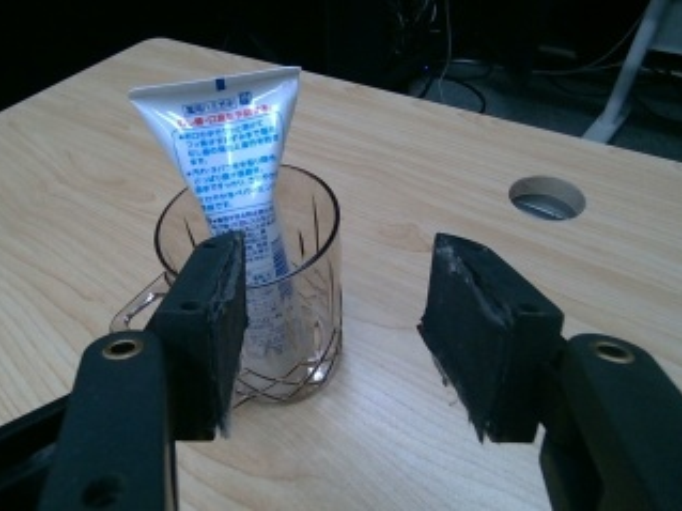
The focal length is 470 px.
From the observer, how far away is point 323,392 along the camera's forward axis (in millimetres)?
244

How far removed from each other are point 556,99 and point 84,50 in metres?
1.521

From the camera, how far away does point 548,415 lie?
7.5 cm

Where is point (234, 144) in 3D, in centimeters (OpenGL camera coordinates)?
(-3.9, 4.1, -16.8)

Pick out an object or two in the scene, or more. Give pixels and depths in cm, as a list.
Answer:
- mug (259, 308): 18.1 cm

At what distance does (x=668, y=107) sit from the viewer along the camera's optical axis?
162.9cm

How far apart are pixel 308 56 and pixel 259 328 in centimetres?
135.7

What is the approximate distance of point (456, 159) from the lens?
1.249 feet

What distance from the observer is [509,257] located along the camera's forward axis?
0.304 m

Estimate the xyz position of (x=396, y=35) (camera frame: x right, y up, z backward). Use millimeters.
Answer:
(194, 782, -1665)

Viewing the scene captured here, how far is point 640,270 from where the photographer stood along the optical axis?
0.959ft

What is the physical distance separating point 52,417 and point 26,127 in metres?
0.525

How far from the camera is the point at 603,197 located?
339 mm

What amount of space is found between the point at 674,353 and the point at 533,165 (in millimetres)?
168

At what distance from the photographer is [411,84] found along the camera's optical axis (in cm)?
182.1

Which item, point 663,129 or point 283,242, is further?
point 663,129

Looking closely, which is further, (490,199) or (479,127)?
(479,127)

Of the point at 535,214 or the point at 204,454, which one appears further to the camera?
the point at 535,214
